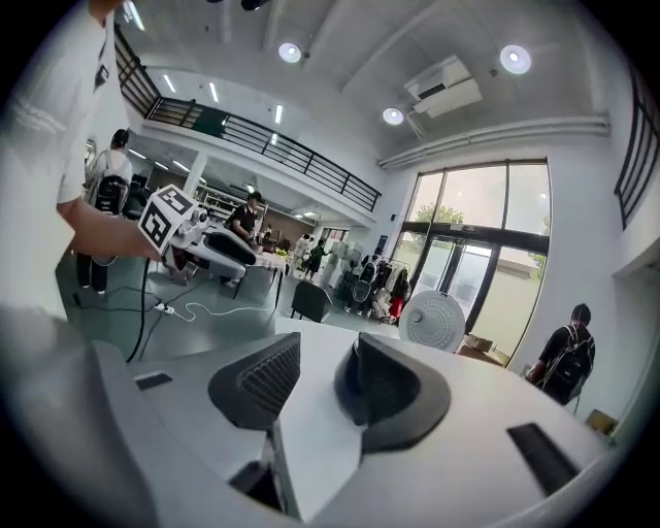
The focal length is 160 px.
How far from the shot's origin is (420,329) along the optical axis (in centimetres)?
53.4

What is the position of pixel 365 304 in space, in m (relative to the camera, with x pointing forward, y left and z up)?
(3.754, -0.877, -1.198)

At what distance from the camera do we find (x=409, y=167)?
428.8 cm

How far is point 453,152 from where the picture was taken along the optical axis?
2905mm

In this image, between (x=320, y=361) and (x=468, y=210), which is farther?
(x=468, y=210)

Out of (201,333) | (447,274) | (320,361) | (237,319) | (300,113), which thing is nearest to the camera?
(320,361)

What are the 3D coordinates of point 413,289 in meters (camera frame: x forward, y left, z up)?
(3.447, -1.978, -0.778)

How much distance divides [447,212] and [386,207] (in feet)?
6.351

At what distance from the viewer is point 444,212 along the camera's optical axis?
3.251 m

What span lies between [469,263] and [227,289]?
449.8 cm

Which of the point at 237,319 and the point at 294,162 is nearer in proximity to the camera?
the point at 237,319

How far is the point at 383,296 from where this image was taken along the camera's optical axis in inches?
144.23

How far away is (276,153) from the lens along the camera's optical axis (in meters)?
3.736

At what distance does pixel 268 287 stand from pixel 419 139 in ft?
19.598

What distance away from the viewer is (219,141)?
9.329 ft

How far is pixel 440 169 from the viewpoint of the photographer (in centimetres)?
354.6

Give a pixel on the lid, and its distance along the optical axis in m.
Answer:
[430, 321], 0.512 m

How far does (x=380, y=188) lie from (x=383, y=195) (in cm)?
34.0
